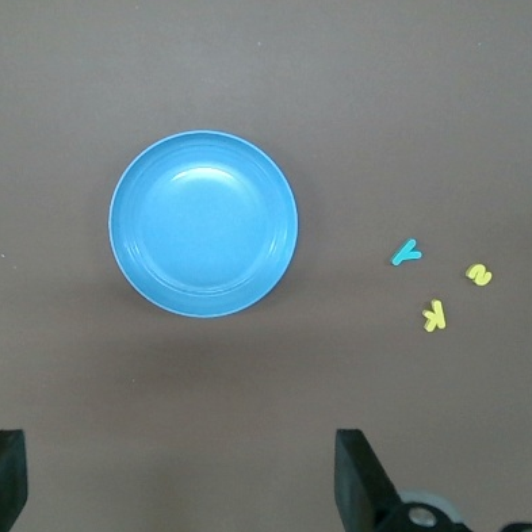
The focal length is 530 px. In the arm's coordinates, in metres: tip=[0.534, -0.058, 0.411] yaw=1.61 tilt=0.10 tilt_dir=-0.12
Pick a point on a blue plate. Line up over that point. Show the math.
Blue plate: at (203, 219)
Where the gripper would land: (211, 230)
Gap right in the picture ≈ -0.008 m
Gap up in the picture ≈ 0.012 m
Picture right, in the arm's axes = (cos(yaw), sin(yaw)) = (cos(1.61), sin(1.61)) = (-0.039, 0.999)
Picture up, in the arm's axes = (-sin(yaw), cos(yaw)) = (-0.999, -0.039)
Move = gap right × picture right + gap up × picture up = -0.008 × (-0.039, 0.999) + 0.012 × (-0.999, -0.039) = (-0.012, -0.008) m
New position = tip + move = (0.534, -0.058) + (-0.012, -0.008) = (0.522, -0.066) m
Length of the move = √((-0.012)² + (-0.008)²) = 0.014 m
Lined up already (within 0.02 m)? 0.014 < 0.02, so yes
